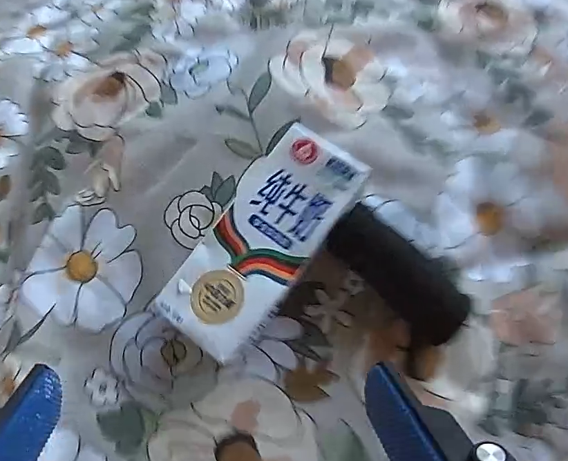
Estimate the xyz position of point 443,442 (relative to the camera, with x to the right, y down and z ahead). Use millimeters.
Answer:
(37, 45, 80)

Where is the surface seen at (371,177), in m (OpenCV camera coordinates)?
(0.053, -0.032, 0.248)

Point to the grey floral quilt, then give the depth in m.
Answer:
[74, 74], 0.286 m

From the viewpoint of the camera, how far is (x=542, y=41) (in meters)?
0.282

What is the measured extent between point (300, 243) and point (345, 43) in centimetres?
16.8

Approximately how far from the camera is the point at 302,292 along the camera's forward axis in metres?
0.231

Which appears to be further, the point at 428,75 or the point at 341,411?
the point at 428,75

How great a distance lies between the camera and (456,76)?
0.900 ft

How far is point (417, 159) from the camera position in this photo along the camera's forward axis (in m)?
0.253

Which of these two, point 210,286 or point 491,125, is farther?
point 491,125

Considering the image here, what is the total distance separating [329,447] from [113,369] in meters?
0.126

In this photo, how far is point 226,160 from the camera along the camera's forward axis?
25.2 centimetres

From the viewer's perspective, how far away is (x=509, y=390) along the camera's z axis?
0.205m

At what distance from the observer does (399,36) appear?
0.287 meters

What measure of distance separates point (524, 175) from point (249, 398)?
221 mm

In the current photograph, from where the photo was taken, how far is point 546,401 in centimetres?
20.1

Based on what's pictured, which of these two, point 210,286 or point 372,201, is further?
point 372,201

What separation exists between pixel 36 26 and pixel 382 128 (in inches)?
12.67

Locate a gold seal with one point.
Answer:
[218,297]
